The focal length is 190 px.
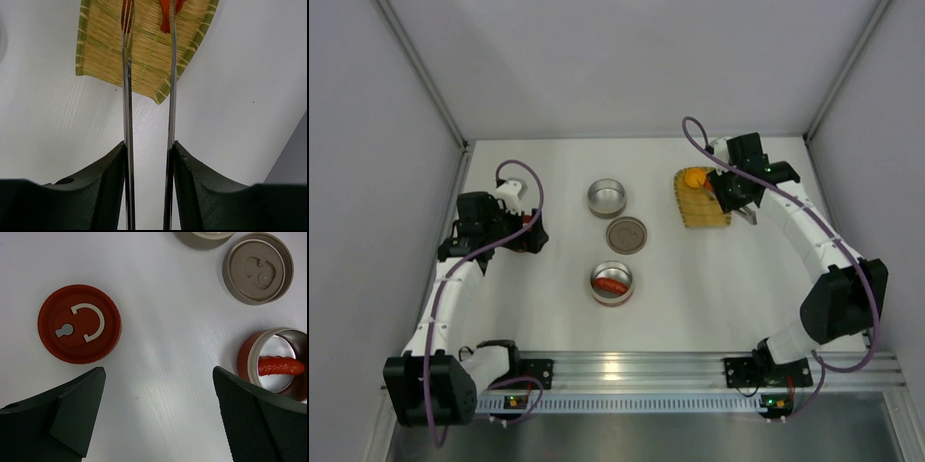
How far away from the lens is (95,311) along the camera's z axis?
26.9 centimetres

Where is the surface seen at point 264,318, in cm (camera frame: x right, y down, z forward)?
(18.7, -5.0, 31.8)

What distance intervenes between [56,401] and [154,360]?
0.21 metres

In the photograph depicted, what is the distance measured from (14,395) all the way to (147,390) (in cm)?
19.3

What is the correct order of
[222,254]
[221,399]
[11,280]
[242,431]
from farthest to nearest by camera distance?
1. [222,254]
2. [11,280]
3. [221,399]
4. [242,431]

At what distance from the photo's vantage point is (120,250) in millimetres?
290

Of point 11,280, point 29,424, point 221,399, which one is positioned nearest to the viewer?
point 29,424

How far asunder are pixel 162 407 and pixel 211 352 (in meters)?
0.12

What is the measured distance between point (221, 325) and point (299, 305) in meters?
0.15

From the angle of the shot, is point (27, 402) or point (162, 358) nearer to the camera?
point (27, 402)

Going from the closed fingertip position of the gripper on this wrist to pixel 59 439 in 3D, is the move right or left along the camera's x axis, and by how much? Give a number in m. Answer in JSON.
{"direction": "left", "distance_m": 0.045}

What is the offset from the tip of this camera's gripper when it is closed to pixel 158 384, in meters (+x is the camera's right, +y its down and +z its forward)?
(0.003, 0.039, 0.144)

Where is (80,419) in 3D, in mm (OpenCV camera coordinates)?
(-43, 41, 105)

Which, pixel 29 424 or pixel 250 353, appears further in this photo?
pixel 250 353

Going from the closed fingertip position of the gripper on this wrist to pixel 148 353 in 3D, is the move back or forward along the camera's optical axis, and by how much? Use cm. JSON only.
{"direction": "forward", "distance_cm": 14.3}

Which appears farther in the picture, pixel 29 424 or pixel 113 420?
pixel 113 420

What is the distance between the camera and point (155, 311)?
0.29 metres

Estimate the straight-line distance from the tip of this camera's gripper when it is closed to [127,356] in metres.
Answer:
0.15

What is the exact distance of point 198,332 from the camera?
0.30 metres

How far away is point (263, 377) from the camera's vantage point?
309 millimetres

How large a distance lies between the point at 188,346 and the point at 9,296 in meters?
0.28

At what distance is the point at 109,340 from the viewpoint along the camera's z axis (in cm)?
27.5

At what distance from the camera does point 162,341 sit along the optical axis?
29.6cm

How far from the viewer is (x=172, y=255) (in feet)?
0.98

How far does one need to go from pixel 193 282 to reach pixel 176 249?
0.06 m

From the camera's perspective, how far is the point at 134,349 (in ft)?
0.95

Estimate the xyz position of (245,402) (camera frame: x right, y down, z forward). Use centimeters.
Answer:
(4.5, 2.7, 9.3)
